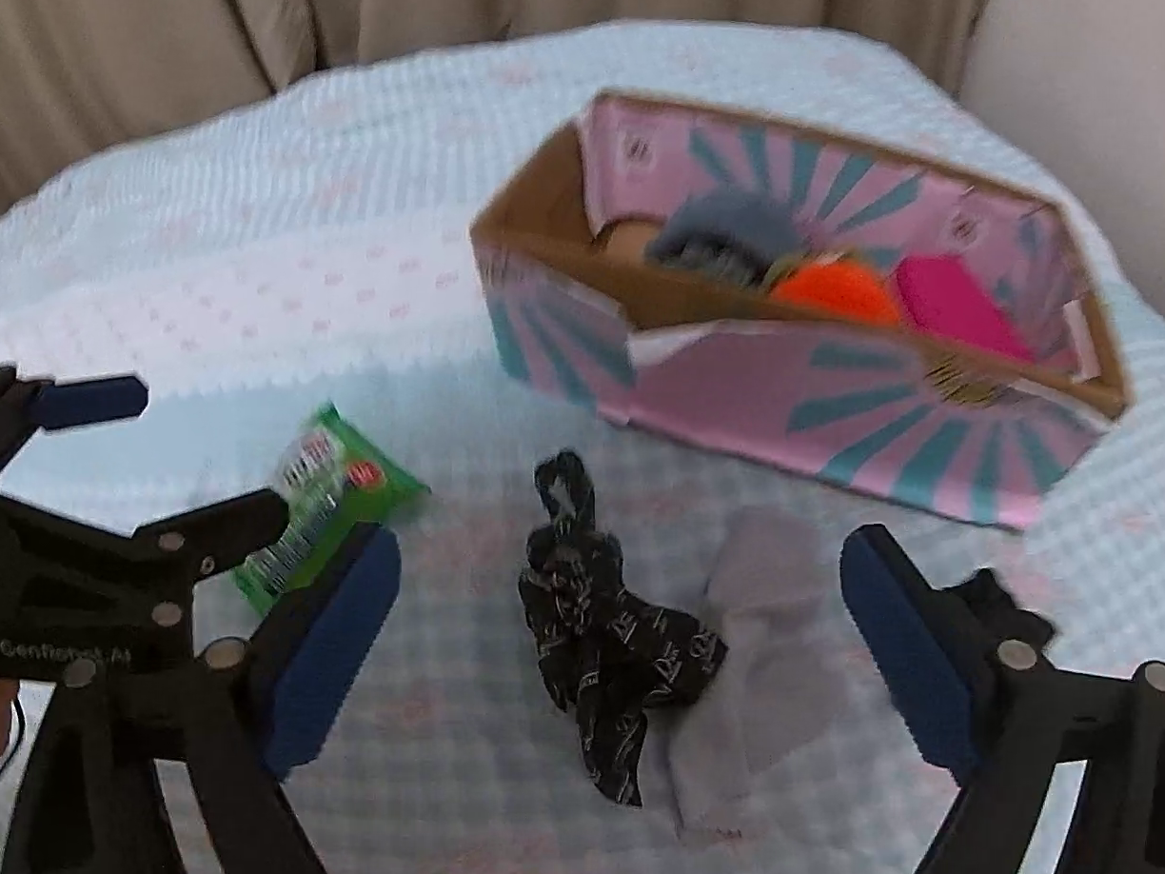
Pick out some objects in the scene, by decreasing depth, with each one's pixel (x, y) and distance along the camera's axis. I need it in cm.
- grey cloth bundle: [729, 235], 29.8 cm
- bright pink object: [940, 296], 28.0 cm
- orange cloth: [848, 288], 26.5 cm
- pink cardboard box: [953, 429], 22.7 cm
- light grey cloth: [777, 690], 20.6 cm
- black patterned cloth: [608, 655], 19.1 cm

